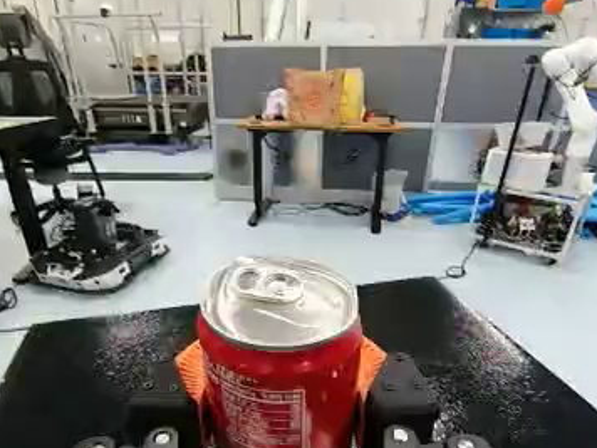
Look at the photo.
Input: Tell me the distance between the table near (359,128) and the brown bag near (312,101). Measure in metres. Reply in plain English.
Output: Somewhere around 0.32 m.
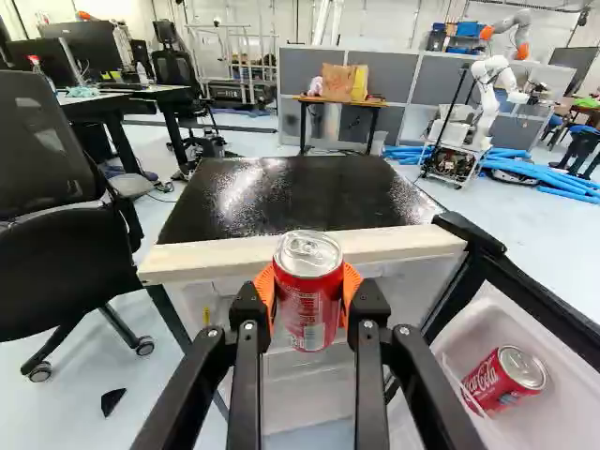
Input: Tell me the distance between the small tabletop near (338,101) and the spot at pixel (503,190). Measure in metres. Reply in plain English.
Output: Somewhere around 2.11 m.
